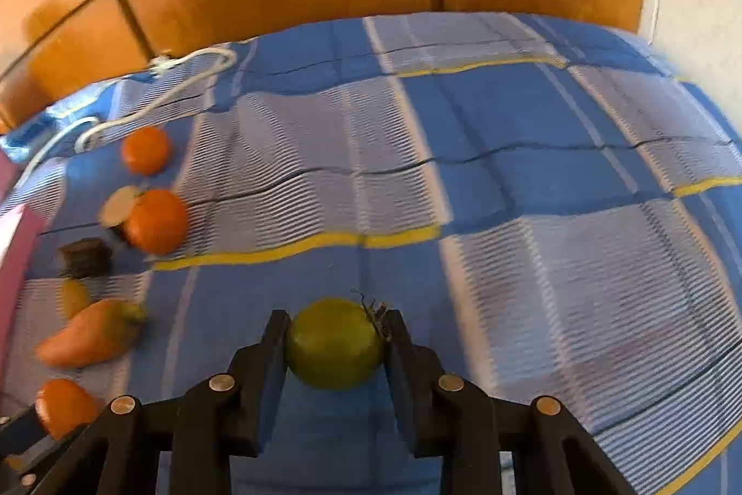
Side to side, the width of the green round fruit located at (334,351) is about 3 cm.
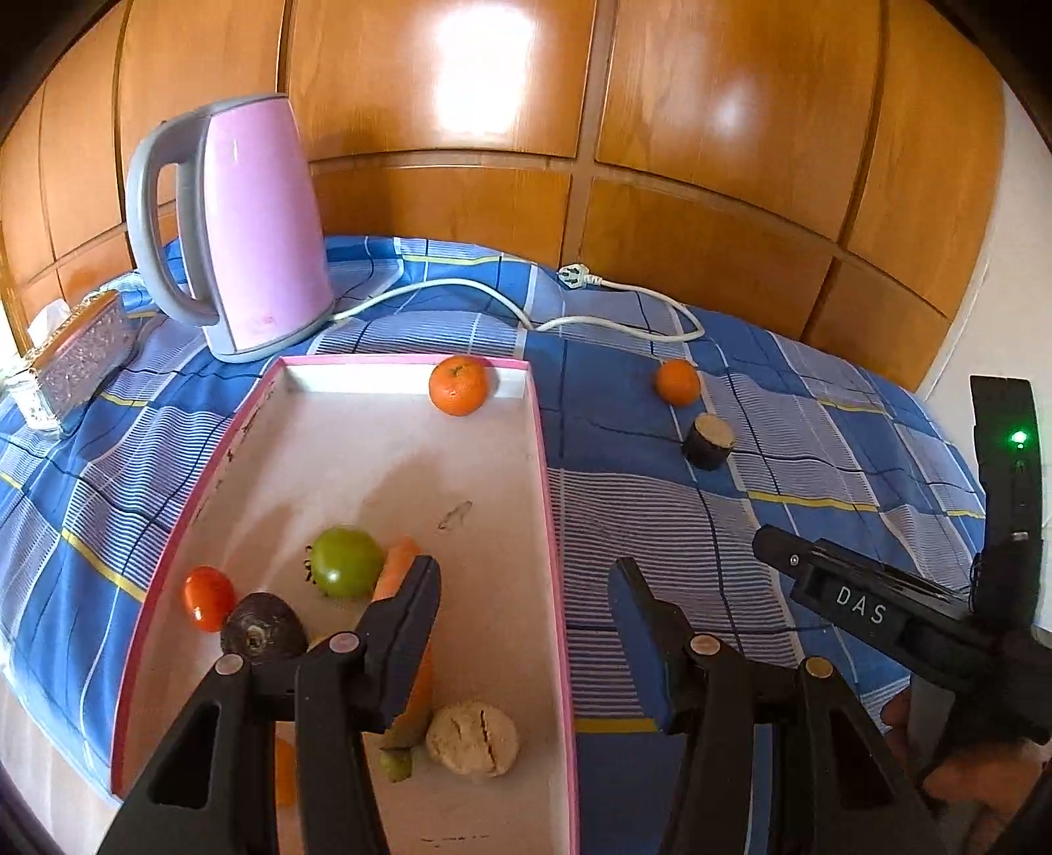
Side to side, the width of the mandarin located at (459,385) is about 4 cm.
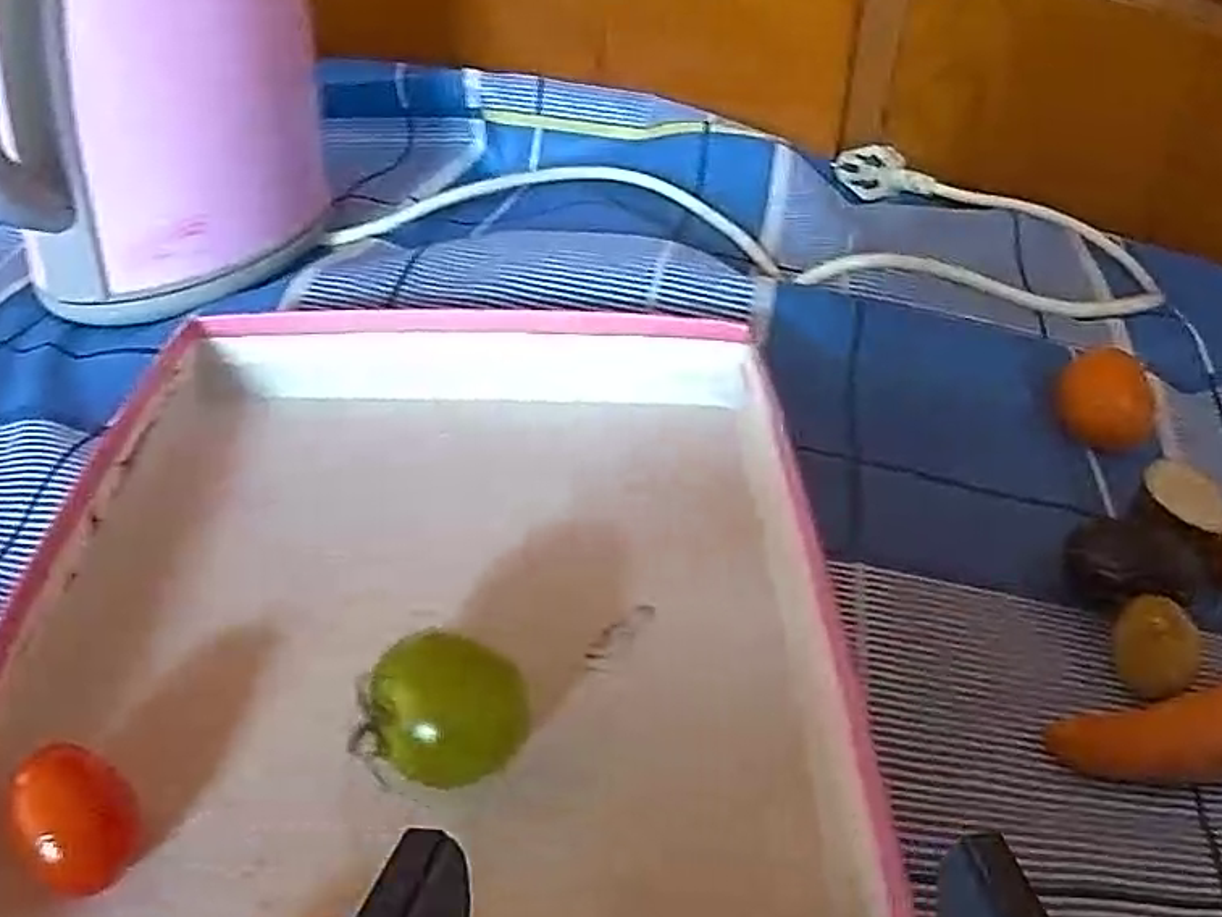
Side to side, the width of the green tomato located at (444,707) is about 3 cm.
